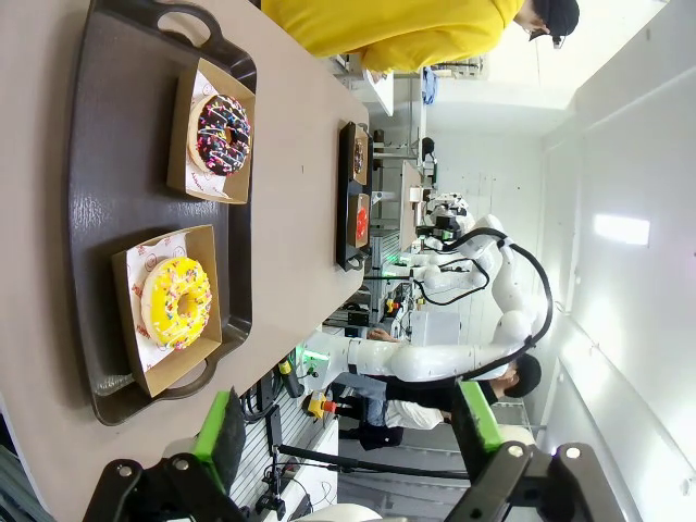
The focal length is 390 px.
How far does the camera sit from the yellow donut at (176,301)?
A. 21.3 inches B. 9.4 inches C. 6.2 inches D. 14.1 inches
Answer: D
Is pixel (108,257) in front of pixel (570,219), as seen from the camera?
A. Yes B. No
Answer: A
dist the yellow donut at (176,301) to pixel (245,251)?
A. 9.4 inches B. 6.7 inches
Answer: B
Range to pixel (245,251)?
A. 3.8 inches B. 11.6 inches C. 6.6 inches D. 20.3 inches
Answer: D
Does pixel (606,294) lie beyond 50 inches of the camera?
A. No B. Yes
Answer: B
